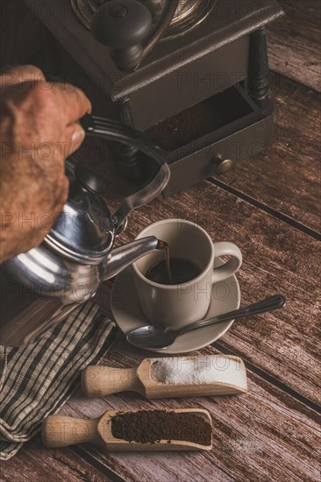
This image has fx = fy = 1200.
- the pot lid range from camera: 35.6 inches
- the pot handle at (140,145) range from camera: 35.1 inches
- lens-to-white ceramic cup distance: 40.8 inches
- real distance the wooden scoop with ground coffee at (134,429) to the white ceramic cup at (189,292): 5.0 inches
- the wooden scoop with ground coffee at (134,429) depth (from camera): 40.5 inches
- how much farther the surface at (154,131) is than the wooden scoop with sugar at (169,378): 6.6 inches
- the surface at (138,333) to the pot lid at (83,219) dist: 8.3 inches
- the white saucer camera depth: 42.6 inches
